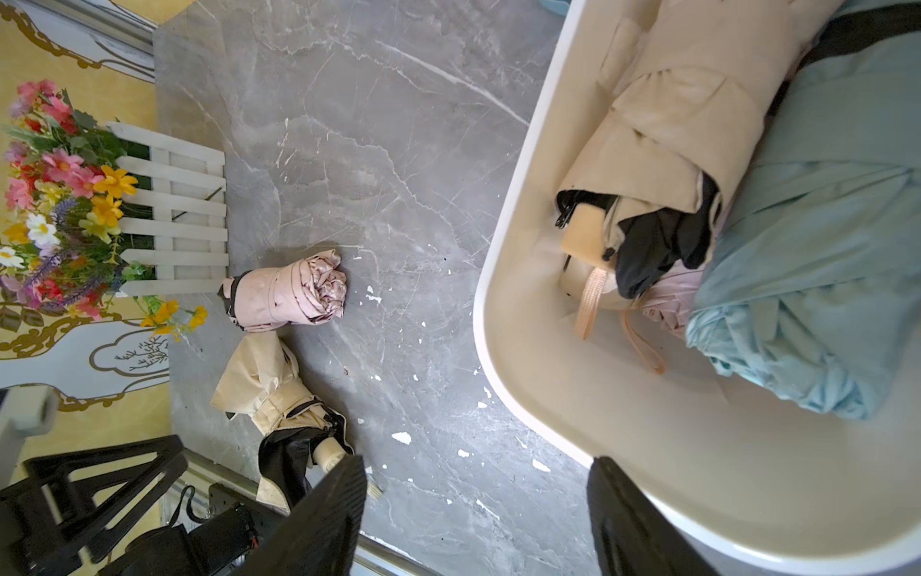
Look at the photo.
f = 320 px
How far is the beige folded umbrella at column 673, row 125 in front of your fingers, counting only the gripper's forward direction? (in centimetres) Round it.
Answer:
9
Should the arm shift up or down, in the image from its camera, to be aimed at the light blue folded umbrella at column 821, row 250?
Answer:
up
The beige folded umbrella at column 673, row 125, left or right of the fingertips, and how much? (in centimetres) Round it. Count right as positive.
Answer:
8
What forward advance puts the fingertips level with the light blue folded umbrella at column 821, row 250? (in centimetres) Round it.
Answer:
5
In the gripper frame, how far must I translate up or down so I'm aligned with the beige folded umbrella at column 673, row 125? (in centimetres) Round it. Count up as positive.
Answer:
8
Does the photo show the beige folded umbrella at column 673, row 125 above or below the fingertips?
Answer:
above
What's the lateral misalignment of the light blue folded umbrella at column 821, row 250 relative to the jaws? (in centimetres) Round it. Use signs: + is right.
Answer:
13
